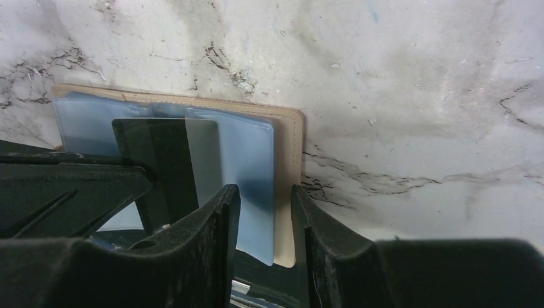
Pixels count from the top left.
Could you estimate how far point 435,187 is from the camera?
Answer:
4.9 in
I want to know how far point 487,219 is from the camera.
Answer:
4.9 in
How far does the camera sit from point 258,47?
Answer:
4.7 in
